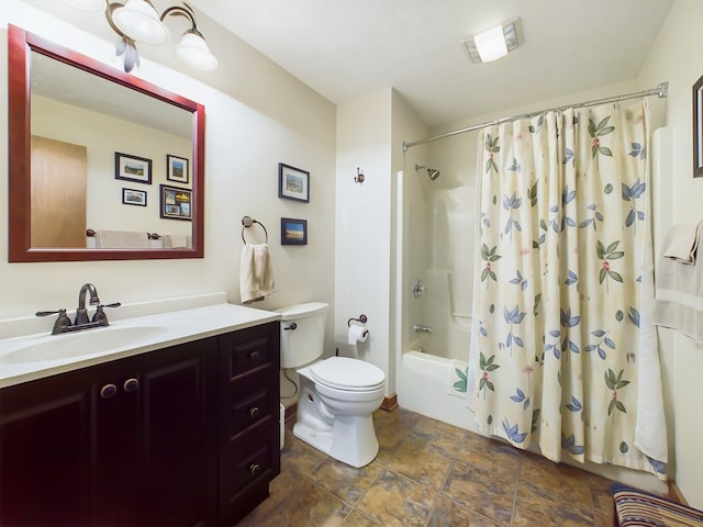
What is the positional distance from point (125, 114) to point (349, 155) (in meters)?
1.46

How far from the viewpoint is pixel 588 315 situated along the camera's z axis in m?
1.51

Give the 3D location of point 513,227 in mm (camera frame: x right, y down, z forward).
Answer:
(926, -204, 1647)

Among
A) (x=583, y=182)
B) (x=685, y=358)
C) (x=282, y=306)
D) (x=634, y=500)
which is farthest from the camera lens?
(x=282, y=306)

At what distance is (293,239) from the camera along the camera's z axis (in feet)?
6.59

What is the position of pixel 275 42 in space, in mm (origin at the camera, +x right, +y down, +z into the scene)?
(-449, -1301, 1693)

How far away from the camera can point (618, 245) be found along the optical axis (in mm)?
1444

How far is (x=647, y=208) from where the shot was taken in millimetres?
1384

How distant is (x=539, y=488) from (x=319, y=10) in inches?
105

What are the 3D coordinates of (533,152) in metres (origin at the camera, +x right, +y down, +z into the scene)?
(1.03, -0.63, 1.63)

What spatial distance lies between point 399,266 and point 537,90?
1.66m

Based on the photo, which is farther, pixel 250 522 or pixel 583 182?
pixel 583 182

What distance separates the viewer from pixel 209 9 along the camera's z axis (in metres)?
1.47

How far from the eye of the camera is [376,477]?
60.2 inches

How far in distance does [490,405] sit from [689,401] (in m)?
0.82

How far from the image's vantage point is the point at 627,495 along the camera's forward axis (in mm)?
915

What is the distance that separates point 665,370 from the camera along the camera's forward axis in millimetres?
1354

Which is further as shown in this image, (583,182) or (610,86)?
(610,86)

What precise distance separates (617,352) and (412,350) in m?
1.24

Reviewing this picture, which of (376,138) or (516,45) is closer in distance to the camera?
(516,45)

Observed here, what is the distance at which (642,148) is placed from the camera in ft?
4.64

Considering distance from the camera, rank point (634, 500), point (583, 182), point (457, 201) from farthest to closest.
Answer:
point (457, 201) > point (583, 182) > point (634, 500)

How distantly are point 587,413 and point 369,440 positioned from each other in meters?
1.18
